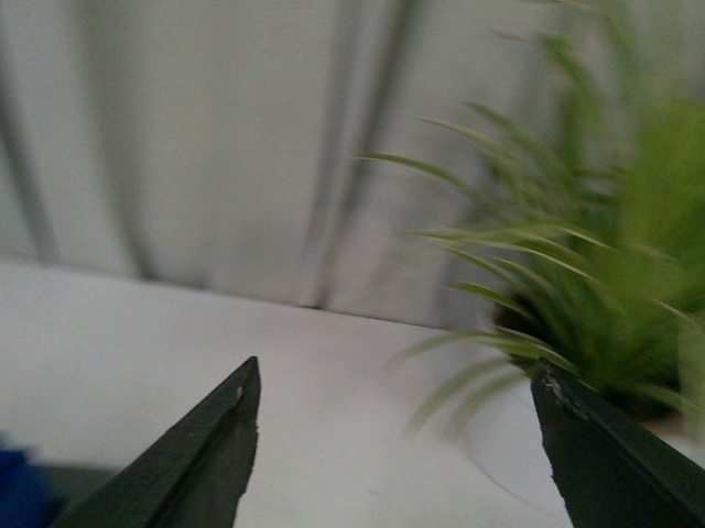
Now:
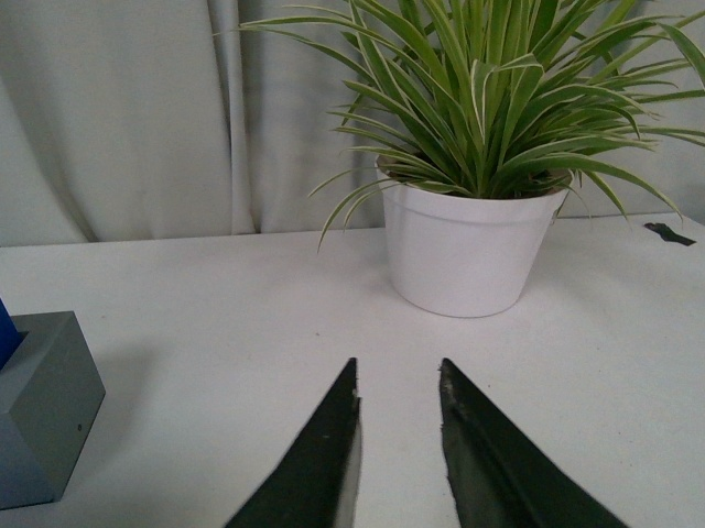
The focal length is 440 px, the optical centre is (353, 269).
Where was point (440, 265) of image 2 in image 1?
[534, 455]
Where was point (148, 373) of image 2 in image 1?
hidden
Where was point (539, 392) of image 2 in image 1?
out of view
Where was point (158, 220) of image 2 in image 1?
[218, 275]
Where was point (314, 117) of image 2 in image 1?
[417, 214]
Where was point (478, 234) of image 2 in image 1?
hidden
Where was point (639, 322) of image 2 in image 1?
out of view
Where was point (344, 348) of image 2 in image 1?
[401, 523]
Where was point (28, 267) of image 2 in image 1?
[73, 301]
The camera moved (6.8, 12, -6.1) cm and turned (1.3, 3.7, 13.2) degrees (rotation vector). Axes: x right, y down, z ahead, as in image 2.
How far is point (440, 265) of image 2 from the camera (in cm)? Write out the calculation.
In image 1: (534, 455)
Lens distortion: small
Corrected for the turn = (534, 455) rotated by (-1.3, -3.7, -13.2) degrees = (541, 419)
Parallax in y = 419 - 265 = 154 px
Pixels from centre = 419 - 269 = 150 px
Depth = (focal length · move down - pixels from centre · move ahead) / parallax = (440 · 12 - 150 · (-6.1)) / 154 = (5280 - (-915)) / 154 = 6195 / 154 = 40.2 cm
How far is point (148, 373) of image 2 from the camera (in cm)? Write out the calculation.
In image 1: hidden, so can't triangulate
Depth by eye ≈ 36.5 cm
